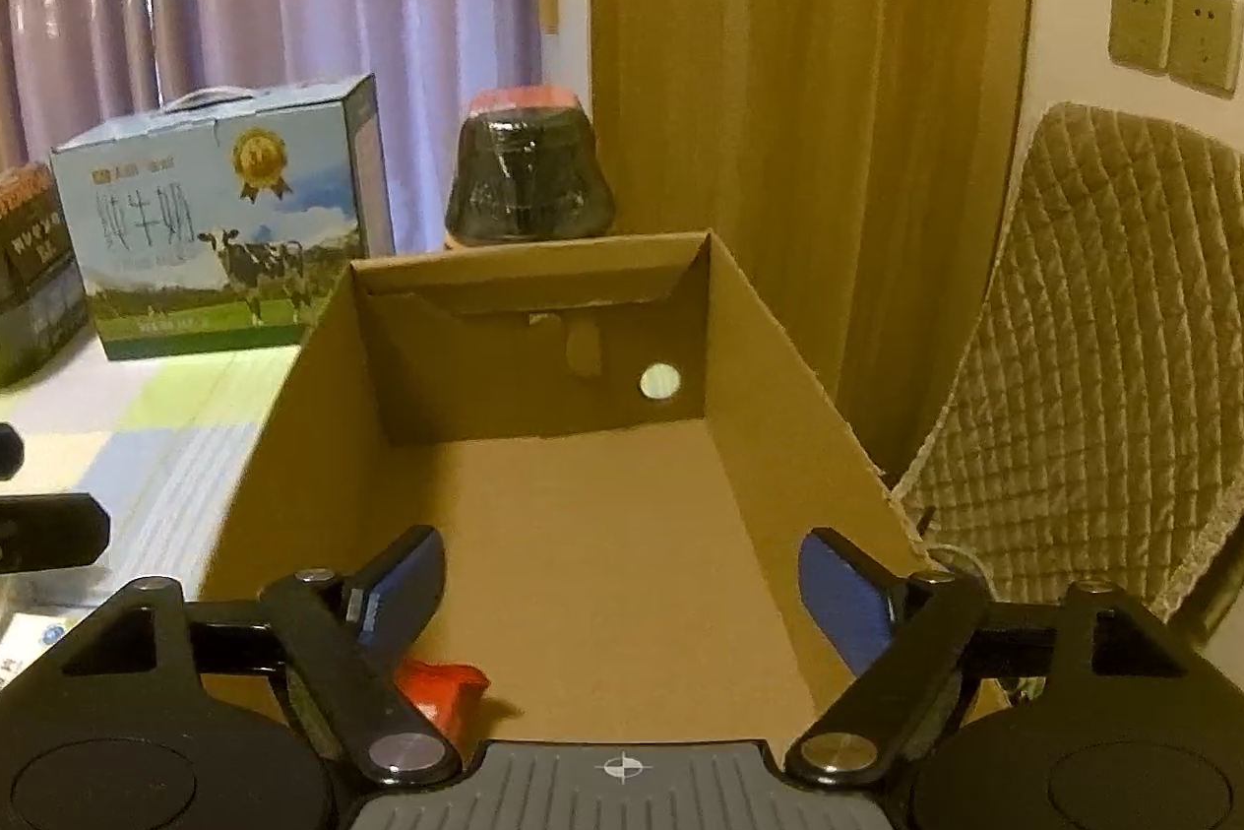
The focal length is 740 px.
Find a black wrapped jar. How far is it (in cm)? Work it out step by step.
Position in the image: (531, 175)
Edge pixels: (452, 170), (597, 158)
Size in the image = sqrt((597 - 452)^2 + (170 - 158)^2) = 145 px
Physical size: about 10.4 cm
Distance = focal length * physical size / size in the image = 740 * 10.4 / 145 = 53.1 cm
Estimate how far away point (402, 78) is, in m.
1.359
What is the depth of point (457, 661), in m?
0.320
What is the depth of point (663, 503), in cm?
41.4
